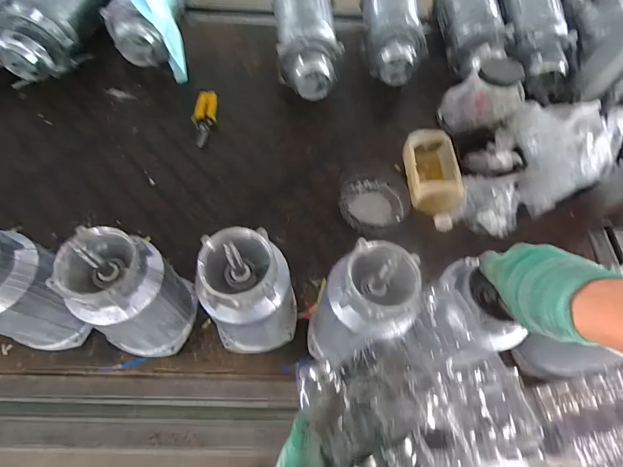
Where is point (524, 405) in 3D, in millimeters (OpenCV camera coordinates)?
(325, 262, 544)

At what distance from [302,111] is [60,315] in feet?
2.014

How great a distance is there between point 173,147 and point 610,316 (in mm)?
749

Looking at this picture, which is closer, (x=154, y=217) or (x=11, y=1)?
(x=154, y=217)

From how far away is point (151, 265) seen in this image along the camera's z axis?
452mm

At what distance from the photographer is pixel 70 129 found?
777 millimetres

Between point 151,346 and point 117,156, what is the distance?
0.415 metres

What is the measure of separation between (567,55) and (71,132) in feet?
3.692

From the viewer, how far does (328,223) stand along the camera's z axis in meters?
0.707

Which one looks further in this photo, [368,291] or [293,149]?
[293,149]

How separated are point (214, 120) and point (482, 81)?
580mm

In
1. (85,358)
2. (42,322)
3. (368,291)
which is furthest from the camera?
(85,358)

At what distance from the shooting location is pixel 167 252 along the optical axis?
662 mm

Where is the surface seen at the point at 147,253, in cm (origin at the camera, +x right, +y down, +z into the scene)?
(-20.9, 2.6, 45.6)

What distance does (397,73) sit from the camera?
0.841 m

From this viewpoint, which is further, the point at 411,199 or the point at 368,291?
the point at 411,199

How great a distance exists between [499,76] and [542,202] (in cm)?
27.1

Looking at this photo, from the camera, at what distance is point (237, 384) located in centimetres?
56.6

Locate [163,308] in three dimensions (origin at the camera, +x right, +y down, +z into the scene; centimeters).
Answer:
(-20.4, 10.3, 49.3)

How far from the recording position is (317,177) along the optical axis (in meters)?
0.713

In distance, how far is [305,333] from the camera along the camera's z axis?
0.592 meters

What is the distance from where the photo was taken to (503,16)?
87.6cm

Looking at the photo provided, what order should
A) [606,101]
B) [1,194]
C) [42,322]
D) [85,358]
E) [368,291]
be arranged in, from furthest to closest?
[1,194] > [606,101] > [85,358] > [42,322] > [368,291]
